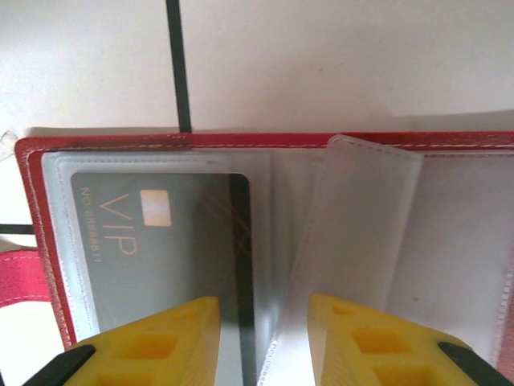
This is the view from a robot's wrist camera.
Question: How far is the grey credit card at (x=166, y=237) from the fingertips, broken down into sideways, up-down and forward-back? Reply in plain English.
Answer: 29 millimetres left, 19 millimetres up and 12 millimetres forward to get there.

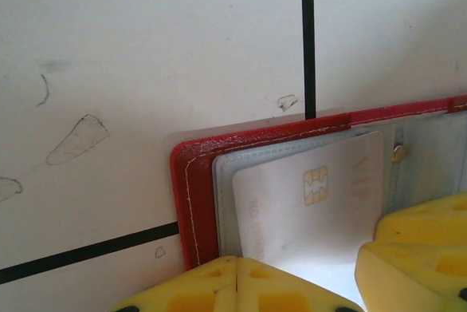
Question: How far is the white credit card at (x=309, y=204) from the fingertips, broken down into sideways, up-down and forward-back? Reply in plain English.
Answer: 23 millimetres right, 17 millimetres up and 11 millimetres forward to get there.

